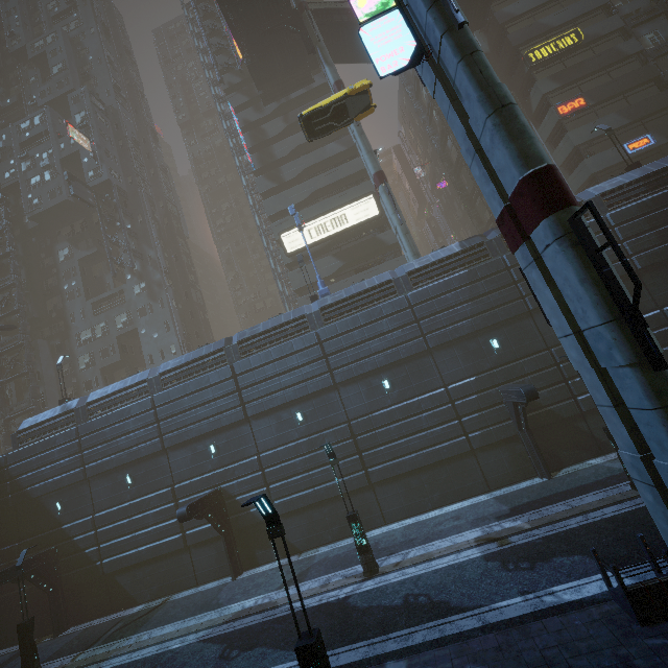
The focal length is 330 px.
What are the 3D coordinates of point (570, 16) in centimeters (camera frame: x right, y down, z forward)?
(2236, -3006, 3159)

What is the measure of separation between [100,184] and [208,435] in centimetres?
3773

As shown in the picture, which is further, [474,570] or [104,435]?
[104,435]

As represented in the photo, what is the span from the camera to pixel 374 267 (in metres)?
33.1

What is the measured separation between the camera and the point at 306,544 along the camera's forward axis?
19312 mm

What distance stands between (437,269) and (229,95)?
36181 millimetres

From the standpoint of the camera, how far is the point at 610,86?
1176 inches

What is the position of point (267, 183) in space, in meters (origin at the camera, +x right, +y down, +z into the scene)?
(-7.32, -16.65, 36.88)

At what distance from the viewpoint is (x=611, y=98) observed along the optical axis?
98.2 ft

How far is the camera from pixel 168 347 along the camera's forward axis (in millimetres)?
38781

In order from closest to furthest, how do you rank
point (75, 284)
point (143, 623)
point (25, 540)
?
point (143, 623) → point (25, 540) → point (75, 284)

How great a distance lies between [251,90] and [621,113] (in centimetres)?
3757

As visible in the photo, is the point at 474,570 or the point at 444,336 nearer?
the point at 474,570

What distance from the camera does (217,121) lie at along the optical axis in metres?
72.6

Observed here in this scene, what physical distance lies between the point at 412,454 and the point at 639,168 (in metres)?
21.9

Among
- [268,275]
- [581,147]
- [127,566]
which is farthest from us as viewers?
[268,275]

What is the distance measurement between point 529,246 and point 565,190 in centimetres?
150

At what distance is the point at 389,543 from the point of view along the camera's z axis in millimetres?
16344

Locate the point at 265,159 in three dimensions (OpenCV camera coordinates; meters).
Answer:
(-7.66, -19.60, 37.44)

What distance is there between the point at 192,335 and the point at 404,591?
40567 mm

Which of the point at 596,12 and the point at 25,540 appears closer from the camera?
the point at 25,540

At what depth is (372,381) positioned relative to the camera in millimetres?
20141

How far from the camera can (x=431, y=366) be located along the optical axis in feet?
64.5
